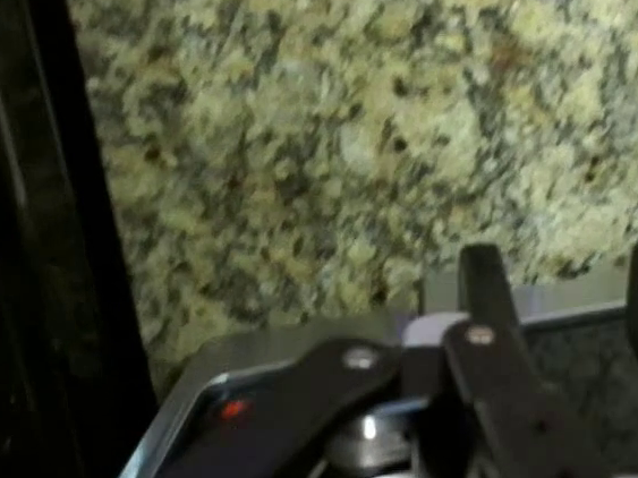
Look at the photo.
Operator: Depth estimate for the counter at 486,75, please.
Robot: Around 38.0 centimetres
Operator: Which lies at a shorter distance from the camera: point 280,476 or point 240,148?
Robot: Point 280,476
Operator: How far away does point 61,404 sit from the point where this was shot?
Robot: Around 37.8 centimetres
Operator: Tell me how far into the scene point 139,283 sits, measured from the camera.
Robot: Around 42.0 centimetres
